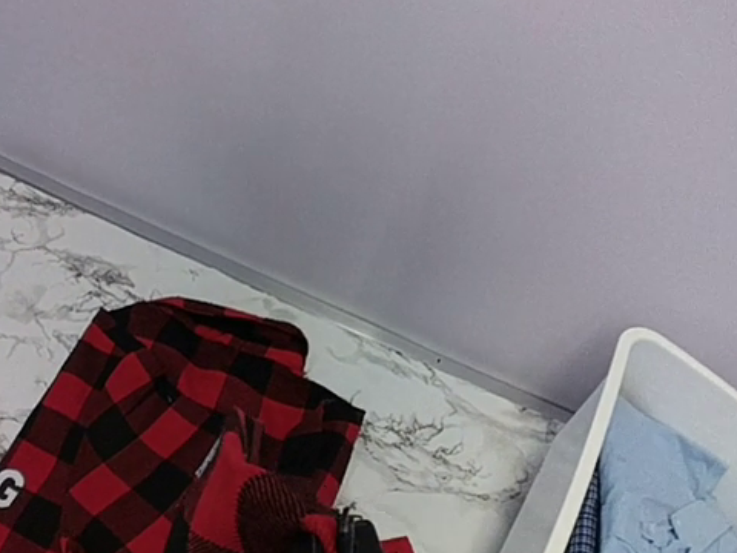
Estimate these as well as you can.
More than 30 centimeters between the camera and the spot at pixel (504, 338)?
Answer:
yes
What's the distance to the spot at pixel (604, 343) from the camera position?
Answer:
49.2 centimeters
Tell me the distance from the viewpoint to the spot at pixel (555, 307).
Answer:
48.5 centimeters
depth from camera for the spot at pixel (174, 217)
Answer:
57.6 centimeters
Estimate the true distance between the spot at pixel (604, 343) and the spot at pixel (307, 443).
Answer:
30.3 centimeters
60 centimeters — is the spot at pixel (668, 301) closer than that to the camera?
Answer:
yes
